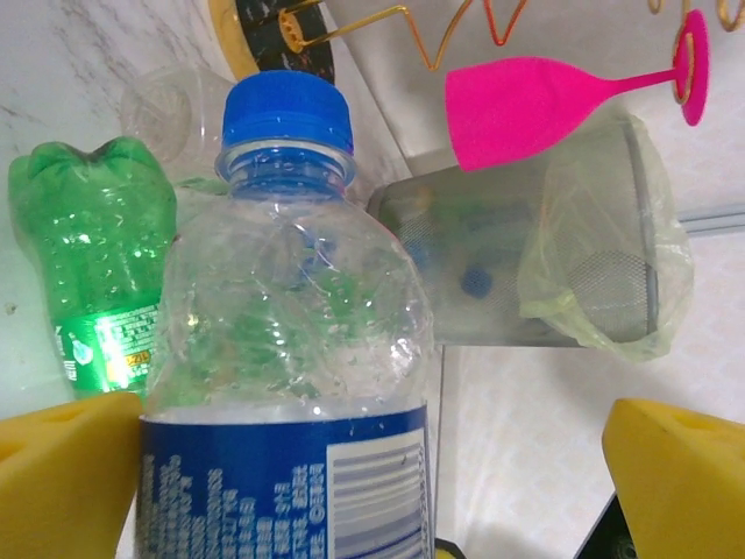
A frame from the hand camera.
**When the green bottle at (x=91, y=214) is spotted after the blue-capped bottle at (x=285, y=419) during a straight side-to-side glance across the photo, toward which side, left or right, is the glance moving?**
left

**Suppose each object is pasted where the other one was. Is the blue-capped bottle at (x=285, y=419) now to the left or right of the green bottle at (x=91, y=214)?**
left

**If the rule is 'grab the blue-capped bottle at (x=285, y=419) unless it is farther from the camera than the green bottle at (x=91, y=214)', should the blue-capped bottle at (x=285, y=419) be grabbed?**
yes

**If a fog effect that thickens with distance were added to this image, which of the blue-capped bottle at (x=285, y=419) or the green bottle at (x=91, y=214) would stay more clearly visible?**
the blue-capped bottle

